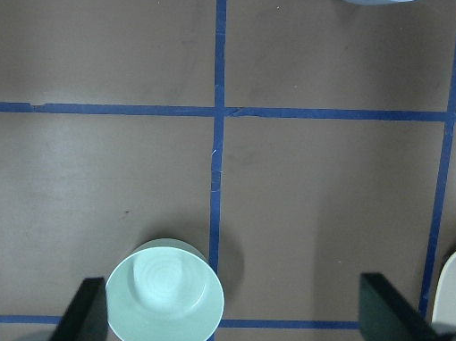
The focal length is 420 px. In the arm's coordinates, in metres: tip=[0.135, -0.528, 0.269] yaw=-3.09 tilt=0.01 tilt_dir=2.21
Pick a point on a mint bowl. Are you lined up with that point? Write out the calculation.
Mint bowl: at (165, 295)
Where the gripper would land: (210, 158)
Gap right in the image ≈ -0.052 m
Gap up in the image ≈ -0.154 m
Image right, in the arm's axes = (cos(yaw), sin(yaw)) = (cos(-3.09), sin(-3.09)) = (-0.999, -0.052)
Image up, in the arm's axes = (-sin(yaw), cos(yaw)) = (0.052, -0.999)
Move = gap right × image right + gap up × image up = -0.052 × (-0.999, -0.052) + (-0.154) × (0.052, -0.999) = (0.044, 0.157) m
Target = tip + move = (0.135, -0.528) + (0.044, 0.157) = (0.179, -0.371) m
Distance to move = √(0.044² + 0.157²) = 0.163 m
Lined up (within 0.02 m)? 0.163 ≥ 0.02, so no
